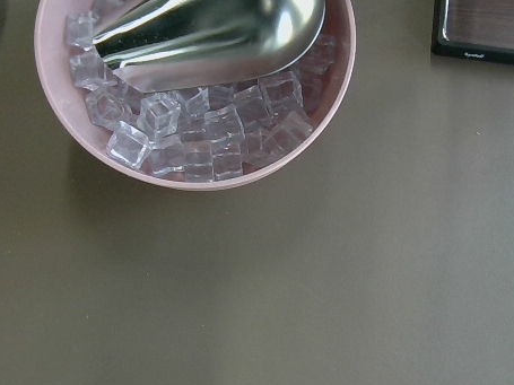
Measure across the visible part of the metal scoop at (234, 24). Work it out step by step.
True size ≈ 15.0 cm
Edge pixels: (94, 42), (323, 13)
Apparent size = sqrt((323 - 94)^2 + (42 - 13)^2) = 231 px
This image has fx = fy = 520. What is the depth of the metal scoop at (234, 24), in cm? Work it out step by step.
Distance from the camera = focal length * true size / apparent size = 520 * 15.0 / 231 = 33.8 cm
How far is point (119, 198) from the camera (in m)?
0.41
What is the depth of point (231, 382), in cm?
38.9
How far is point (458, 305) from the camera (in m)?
0.41
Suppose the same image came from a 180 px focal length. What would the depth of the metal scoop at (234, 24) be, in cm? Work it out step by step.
Distance from the camera = focal length * true size / apparent size = 180 * 15.0 / 231 = 11.7 cm
